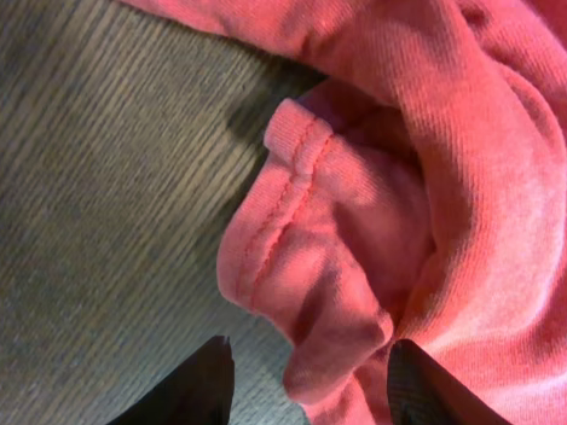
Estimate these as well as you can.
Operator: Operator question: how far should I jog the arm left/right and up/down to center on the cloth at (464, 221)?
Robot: Approximately 37 mm to the right and 31 mm up.
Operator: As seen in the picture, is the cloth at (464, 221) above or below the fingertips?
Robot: The cloth at (464, 221) appears above the fingertips in the picture.
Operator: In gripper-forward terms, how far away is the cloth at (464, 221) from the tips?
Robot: About 11 mm along the axis.
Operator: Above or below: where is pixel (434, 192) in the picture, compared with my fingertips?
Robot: In the picture, pixel (434, 192) is above the fingertips.
